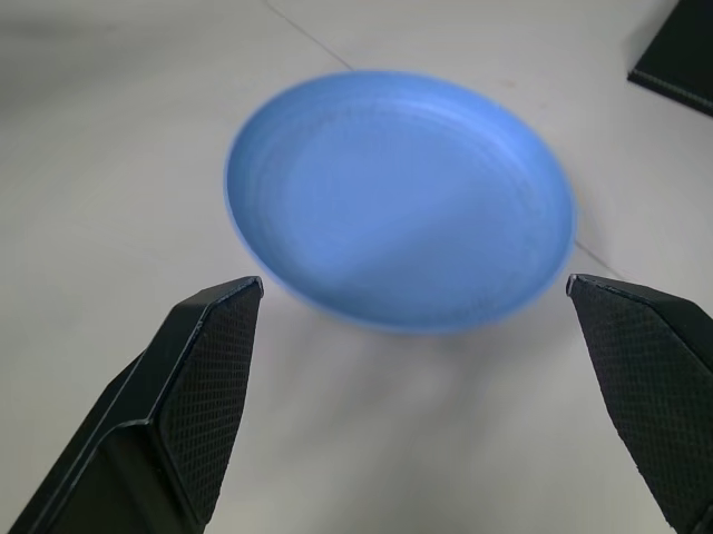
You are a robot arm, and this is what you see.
Q: Could you estimate how far pixel (432, 158) is from the camera? No need to be exact.
A: 12 inches.
Q: Could you estimate how far pixel (349, 159) is from the camera? No need to be exact.
A: 11 inches.
Q: Could you estimate how far pixel (519, 246) is from the camera? No need to be exact.
A: 10 inches.
